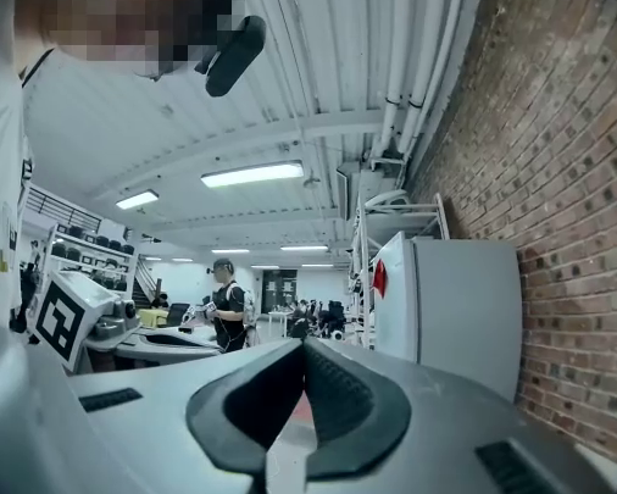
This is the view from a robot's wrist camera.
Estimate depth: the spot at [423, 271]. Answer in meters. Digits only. 0.572
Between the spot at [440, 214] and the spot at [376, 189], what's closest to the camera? spot at [440, 214]
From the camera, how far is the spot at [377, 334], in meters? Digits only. 0.897
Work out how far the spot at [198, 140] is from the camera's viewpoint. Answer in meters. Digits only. 1.761
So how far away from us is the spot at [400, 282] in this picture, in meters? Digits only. 0.601
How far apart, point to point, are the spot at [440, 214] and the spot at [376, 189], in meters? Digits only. 1.114
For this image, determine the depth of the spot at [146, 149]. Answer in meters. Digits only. 1.736
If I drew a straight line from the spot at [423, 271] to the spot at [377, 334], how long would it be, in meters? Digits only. 0.504
